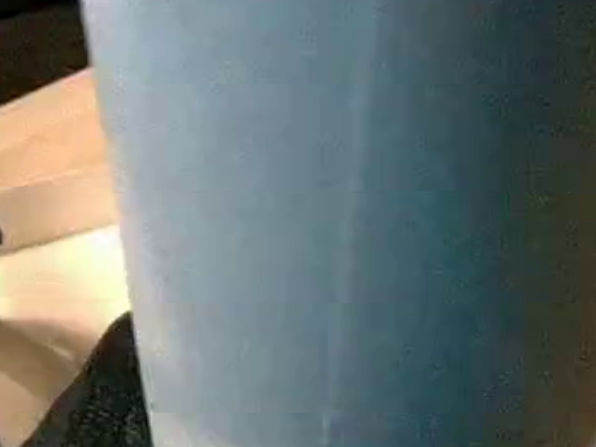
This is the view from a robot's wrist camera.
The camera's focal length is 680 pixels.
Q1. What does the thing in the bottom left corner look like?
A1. Dark, speckled and fabric-like

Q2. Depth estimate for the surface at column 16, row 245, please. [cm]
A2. 30.9

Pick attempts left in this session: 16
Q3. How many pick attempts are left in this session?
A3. There are 16 pick attempts left.

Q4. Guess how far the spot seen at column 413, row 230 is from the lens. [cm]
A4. 4.3

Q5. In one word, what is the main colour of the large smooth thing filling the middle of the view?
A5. Blue

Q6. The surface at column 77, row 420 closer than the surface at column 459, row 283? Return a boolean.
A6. False

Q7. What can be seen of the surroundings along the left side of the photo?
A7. There are pale, wood-like surfaces lit by a warm light.

